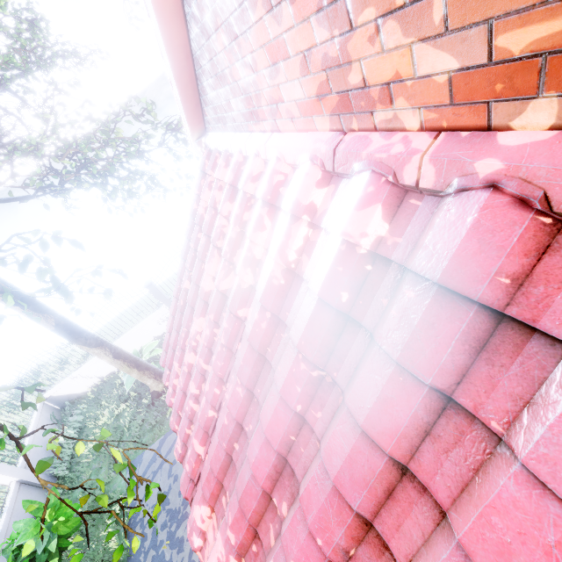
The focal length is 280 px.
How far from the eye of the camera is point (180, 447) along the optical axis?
14.0 ft

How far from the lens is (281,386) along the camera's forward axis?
207cm

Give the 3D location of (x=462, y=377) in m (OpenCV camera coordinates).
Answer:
(0.74, 0.39, 1.15)

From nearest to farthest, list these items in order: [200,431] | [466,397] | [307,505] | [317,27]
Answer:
[466,397], [317,27], [307,505], [200,431]

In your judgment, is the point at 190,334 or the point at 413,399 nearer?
the point at 413,399

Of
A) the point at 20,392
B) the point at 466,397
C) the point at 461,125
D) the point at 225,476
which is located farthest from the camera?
the point at 20,392

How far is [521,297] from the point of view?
3.33 ft

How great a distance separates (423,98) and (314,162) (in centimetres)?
92

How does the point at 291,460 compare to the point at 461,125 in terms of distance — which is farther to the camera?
the point at 291,460

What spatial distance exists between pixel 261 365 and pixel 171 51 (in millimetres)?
3320

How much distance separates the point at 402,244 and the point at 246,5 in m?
1.89

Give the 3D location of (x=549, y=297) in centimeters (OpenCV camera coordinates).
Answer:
(92, 6, 96)

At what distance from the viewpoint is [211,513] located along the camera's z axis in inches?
125

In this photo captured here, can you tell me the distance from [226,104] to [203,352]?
309cm

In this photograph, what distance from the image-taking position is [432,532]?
46.9 inches

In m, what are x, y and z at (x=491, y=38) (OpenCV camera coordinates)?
(0.70, -0.81, 0.94)

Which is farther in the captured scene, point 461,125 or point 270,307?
point 270,307

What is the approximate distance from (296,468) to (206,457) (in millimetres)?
1999

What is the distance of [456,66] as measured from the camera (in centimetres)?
108

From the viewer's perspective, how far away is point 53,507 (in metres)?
6.50

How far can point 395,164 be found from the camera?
57.5 inches

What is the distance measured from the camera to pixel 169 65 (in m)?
3.10

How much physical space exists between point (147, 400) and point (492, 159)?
12.1 metres
